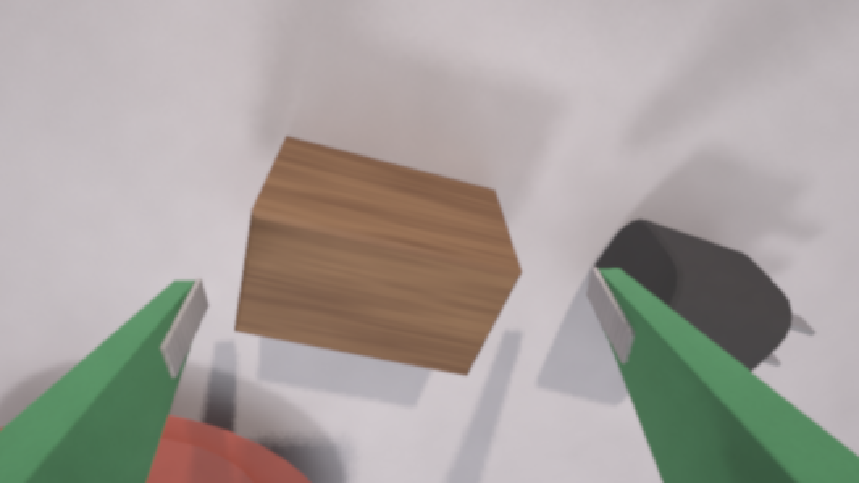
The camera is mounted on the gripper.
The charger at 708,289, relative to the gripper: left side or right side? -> right
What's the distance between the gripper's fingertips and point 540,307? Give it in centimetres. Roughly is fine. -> about 7 centimetres
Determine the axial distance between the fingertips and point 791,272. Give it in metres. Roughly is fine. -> about 0.03 metres
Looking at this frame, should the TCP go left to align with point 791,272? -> nope
